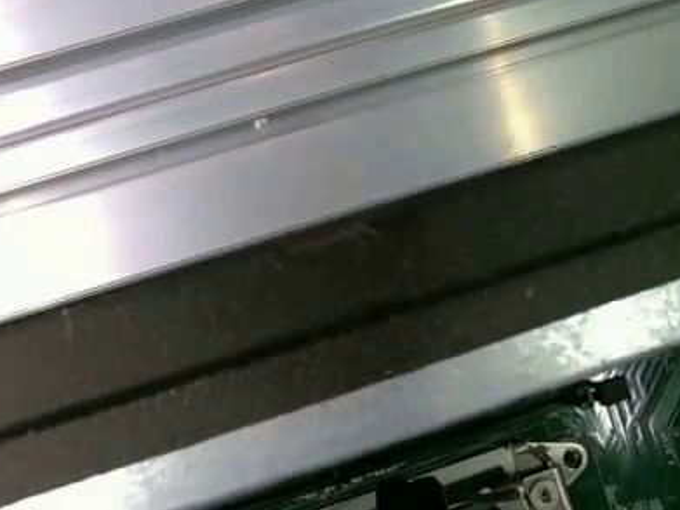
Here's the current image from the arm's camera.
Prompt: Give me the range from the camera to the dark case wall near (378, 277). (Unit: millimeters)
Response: 55 mm.

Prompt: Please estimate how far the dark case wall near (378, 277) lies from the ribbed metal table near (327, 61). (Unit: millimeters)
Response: 191 mm.

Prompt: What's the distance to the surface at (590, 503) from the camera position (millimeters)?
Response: 202 mm.

